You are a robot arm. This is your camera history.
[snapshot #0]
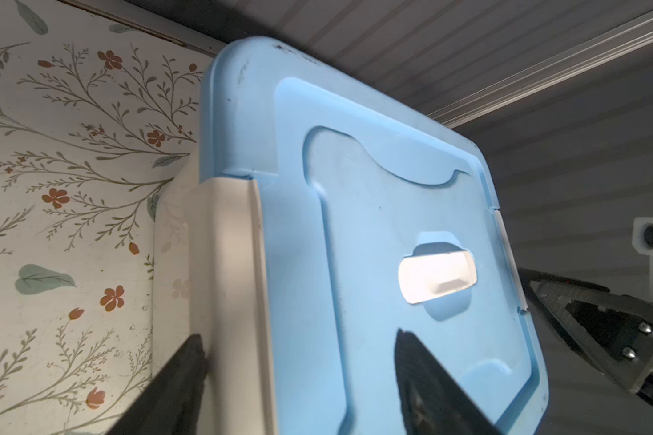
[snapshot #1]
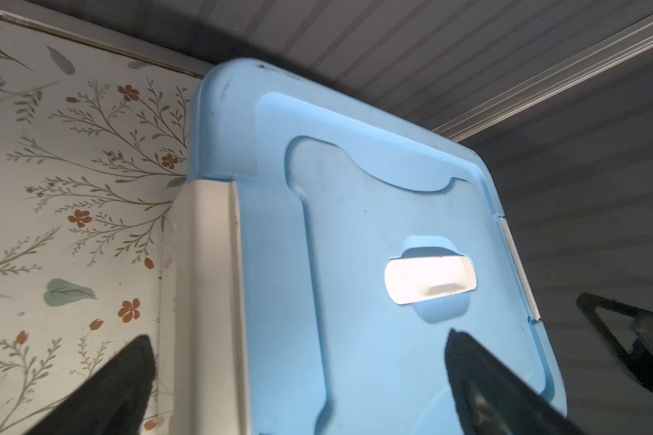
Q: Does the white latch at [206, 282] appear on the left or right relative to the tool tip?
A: Left.
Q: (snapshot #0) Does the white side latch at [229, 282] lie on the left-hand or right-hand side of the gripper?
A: Left.
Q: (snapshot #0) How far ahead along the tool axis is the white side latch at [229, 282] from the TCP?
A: 2.1 cm.
